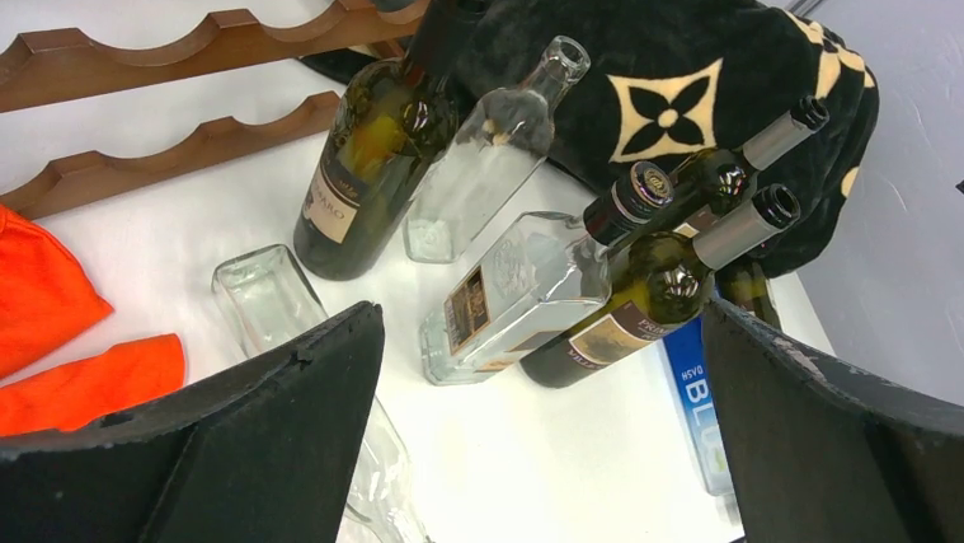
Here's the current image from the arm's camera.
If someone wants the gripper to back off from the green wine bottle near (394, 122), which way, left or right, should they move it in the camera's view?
right
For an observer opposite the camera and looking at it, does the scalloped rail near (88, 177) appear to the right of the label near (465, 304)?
yes
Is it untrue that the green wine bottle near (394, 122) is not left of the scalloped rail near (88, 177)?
no
